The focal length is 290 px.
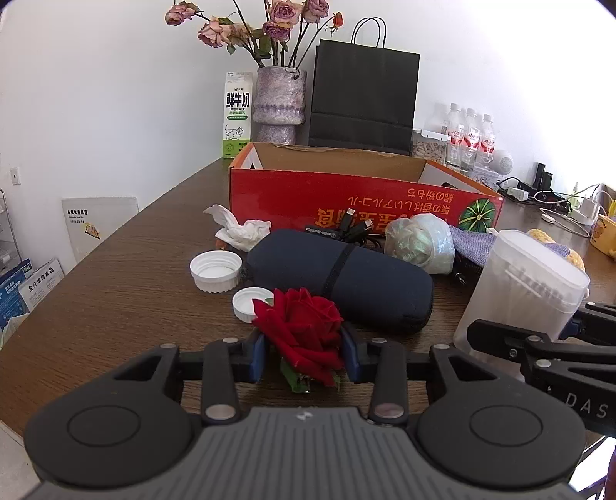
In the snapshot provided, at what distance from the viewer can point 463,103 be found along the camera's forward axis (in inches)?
26.85

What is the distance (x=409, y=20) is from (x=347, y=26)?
0.623 feet

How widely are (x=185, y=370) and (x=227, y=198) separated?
0.351 metres

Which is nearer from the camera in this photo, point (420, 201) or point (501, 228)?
point (420, 201)

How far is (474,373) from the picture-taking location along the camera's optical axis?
7.5cm

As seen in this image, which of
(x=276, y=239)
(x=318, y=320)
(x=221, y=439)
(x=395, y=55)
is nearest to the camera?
(x=221, y=439)

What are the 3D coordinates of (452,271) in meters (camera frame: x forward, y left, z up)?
(0.246, -0.138, -0.013)

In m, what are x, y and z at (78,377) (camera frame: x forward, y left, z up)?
(0.123, 0.138, -0.073)

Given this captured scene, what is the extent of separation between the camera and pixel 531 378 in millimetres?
80

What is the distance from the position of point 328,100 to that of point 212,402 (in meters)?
0.699

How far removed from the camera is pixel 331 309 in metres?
0.139

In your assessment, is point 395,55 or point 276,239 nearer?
point 276,239

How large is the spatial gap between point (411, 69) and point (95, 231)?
121.5 cm

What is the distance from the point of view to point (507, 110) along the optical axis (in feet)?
2.201

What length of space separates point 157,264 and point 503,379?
261 millimetres

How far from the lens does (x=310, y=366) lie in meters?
0.123

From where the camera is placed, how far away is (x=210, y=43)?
1.517 feet

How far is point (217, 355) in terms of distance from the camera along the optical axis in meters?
0.089

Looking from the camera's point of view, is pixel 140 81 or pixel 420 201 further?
pixel 140 81

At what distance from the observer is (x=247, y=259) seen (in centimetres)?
21.2

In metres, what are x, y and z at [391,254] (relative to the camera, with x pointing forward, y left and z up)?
(0.250, -0.077, 0.003)

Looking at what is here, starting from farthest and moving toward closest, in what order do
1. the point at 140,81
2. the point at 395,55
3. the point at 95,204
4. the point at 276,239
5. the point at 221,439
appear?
1. the point at 95,204
2. the point at 140,81
3. the point at 395,55
4. the point at 276,239
5. the point at 221,439

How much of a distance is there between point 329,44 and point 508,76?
60.5 centimetres
